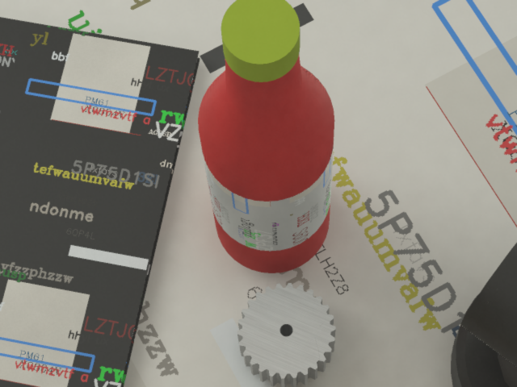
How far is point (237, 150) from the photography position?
635mm

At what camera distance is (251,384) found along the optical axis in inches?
29.87

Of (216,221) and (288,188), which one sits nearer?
(288,188)

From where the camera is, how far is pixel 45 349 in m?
0.757

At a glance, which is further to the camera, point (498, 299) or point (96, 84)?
point (96, 84)

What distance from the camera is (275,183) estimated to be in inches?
25.48

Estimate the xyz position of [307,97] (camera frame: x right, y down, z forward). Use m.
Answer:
(0.020, -0.040, 0.625)

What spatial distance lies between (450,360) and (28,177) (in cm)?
23.9

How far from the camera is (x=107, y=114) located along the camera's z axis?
799mm

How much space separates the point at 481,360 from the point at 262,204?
140 millimetres

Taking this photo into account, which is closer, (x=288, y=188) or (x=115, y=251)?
(x=288, y=188)

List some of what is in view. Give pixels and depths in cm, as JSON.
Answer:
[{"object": "bottle", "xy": [267, 142], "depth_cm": 62.6}]

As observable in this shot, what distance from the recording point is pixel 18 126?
79.8cm

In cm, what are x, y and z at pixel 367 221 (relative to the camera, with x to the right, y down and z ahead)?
(5.7, 1.5, 78.5)

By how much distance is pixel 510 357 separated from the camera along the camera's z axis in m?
0.642

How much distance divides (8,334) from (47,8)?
0.619 feet

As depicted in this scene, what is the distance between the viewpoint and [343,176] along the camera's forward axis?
79.4cm

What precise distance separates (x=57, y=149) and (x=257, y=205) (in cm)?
16.0
